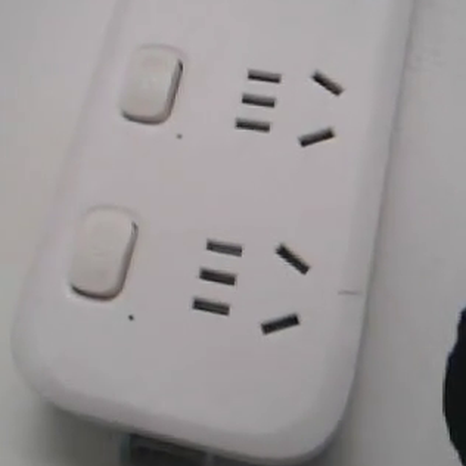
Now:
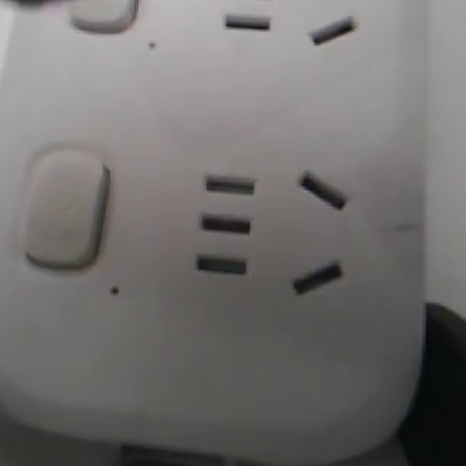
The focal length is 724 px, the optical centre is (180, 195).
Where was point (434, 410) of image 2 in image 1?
on the gripper
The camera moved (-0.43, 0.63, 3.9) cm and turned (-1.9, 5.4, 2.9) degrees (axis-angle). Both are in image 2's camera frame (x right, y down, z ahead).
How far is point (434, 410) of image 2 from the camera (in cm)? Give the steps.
In image 1: it moves with the camera, so can't triangulate
Depth ~ 8.3 cm
